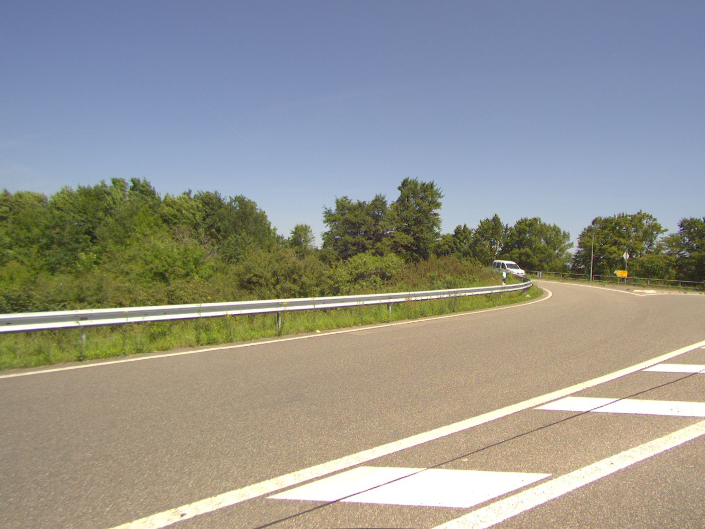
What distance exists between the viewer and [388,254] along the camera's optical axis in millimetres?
38771

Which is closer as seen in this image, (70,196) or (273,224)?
(70,196)

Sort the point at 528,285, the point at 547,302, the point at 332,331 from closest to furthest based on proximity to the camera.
the point at 332,331, the point at 547,302, the point at 528,285

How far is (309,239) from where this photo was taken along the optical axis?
77.9 meters

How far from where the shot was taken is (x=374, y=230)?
44132 mm

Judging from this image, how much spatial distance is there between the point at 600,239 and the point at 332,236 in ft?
116

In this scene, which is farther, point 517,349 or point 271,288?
point 271,288

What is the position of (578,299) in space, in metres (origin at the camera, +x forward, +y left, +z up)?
(17.66, -9.47, -1.41)

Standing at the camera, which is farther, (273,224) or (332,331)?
(273,224)

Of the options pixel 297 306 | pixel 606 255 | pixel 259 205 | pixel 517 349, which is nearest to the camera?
pixel 517 349

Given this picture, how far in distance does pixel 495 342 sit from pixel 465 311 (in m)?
5.52

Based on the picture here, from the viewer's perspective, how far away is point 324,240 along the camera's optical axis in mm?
43706

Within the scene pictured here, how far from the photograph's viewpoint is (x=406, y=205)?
4464cm

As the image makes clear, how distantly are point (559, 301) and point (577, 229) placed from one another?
4594cm

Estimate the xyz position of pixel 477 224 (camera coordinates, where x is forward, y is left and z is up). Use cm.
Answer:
(6878, -2020, 619)

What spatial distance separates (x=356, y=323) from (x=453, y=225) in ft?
228

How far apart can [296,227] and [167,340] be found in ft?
230

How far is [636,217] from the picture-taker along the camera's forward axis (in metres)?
53.2

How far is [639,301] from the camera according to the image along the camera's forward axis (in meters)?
16.5

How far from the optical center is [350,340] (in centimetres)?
861

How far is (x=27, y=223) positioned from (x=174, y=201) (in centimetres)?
2047

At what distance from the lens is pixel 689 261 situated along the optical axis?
4478 centimetres

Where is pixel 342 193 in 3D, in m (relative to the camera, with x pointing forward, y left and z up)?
(47.15, 1.01, 7.40)
